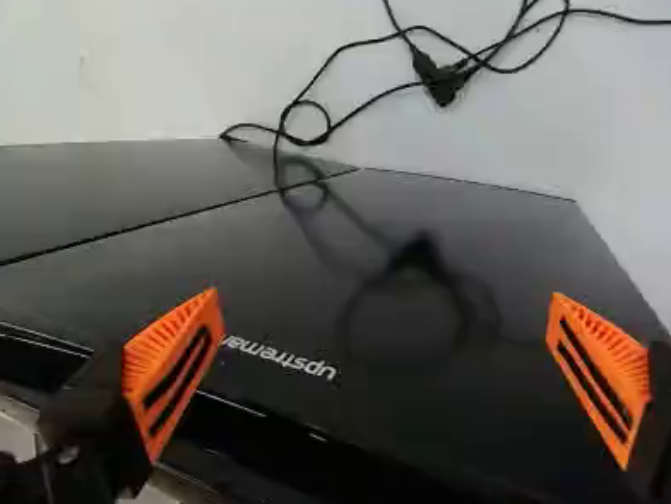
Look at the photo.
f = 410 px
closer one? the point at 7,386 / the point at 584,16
The point at 7,386
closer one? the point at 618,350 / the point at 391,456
The point at 618,350
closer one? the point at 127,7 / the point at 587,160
The point at 587,160
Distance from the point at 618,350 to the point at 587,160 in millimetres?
780 mm
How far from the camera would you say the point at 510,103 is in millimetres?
790 mm
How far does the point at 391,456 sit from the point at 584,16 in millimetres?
876 mm
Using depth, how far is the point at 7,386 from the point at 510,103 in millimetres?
855 mm
